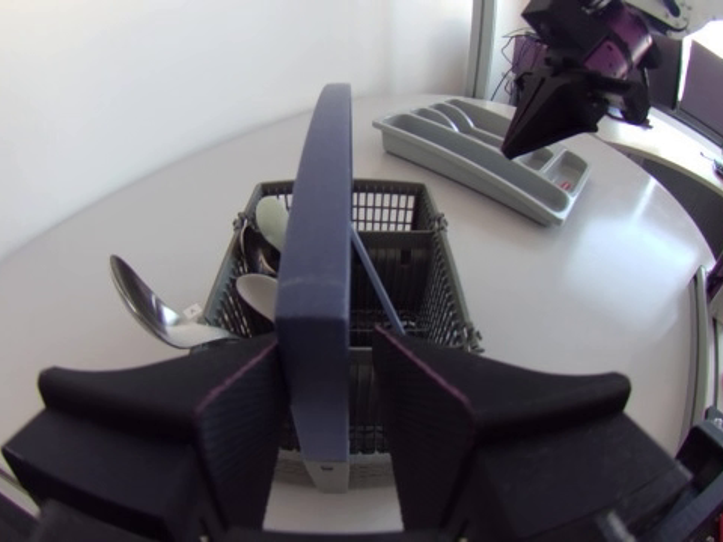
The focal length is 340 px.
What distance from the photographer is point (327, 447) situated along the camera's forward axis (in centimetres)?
11.7

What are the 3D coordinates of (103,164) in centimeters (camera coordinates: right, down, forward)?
(-46.6, -18.6, 46.7)

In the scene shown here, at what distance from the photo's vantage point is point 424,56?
39.24 inches

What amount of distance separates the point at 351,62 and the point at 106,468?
96.2cm

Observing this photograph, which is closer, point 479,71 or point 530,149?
point 530,149

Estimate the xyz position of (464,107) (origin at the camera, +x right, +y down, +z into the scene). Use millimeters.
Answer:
(241, -365, 688)

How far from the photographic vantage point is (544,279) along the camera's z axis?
1.219 ft

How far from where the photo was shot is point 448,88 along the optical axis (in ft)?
3.942

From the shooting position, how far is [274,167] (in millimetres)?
547

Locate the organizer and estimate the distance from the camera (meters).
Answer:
(469, 143), 0.534 meters

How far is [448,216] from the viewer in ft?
1.497

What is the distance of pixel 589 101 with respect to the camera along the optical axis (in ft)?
0.625

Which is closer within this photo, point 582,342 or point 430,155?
point 582,342

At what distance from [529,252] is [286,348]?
0.403 meters

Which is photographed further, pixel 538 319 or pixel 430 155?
pixel 430 155

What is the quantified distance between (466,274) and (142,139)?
0.595 metres

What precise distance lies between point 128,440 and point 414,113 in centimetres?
69.0

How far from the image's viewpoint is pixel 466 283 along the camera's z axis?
1.200 feet
